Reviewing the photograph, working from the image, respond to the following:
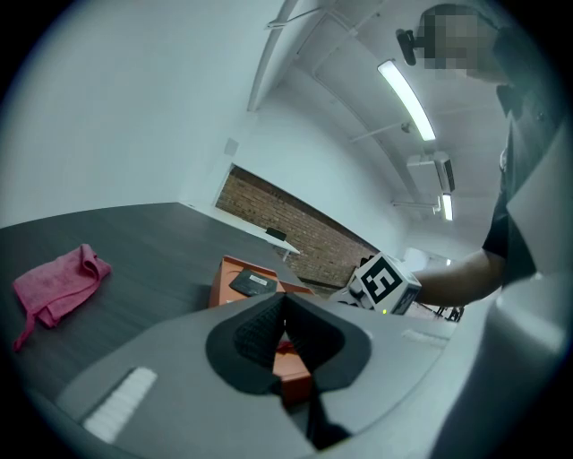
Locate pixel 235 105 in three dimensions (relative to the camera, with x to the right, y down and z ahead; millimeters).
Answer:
(-416, -1070, 909)

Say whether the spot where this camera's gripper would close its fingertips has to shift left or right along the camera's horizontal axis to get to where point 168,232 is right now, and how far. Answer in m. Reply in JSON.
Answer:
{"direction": "left", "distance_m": 0.395}

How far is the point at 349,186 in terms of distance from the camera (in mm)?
2301

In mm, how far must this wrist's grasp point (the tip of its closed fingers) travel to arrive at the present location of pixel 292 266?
2332

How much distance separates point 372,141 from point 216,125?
2499 mm

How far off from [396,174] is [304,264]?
2.732 m

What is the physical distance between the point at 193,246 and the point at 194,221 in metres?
0.319

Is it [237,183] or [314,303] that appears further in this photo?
[237,183]

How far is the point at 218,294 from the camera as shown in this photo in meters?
0.167

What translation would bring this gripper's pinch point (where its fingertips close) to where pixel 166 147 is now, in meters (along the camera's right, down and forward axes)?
(-0.534, -0.419, 0.340)

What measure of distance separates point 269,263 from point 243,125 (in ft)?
5.572

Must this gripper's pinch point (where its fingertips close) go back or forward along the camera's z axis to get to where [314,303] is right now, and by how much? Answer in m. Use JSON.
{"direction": "back", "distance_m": 0.026}

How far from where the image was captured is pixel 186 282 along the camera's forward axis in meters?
0.234

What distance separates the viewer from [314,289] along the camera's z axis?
240.4 cm

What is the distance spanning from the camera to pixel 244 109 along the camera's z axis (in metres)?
1.233

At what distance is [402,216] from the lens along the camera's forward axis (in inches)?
125.61

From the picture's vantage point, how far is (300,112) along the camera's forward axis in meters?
1.734

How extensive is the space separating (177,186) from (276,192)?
1408 millimetres

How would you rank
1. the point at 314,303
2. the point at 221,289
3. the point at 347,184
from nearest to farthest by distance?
1. the point at 314,303
2. the point at 221,289
3. the point at 347,184

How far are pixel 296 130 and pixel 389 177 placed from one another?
2.376 m

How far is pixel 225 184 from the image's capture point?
1.732m

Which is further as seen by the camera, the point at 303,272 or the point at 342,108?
the point at 303,272

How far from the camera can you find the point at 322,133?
1923 millimetres

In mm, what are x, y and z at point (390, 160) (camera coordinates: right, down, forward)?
(2096, -1294, 2057)

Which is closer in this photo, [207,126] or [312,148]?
[207,126]

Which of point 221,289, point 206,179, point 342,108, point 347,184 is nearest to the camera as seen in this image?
point 221,289

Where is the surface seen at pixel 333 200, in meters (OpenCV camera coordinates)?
(0.880, -0.472, 2.233)
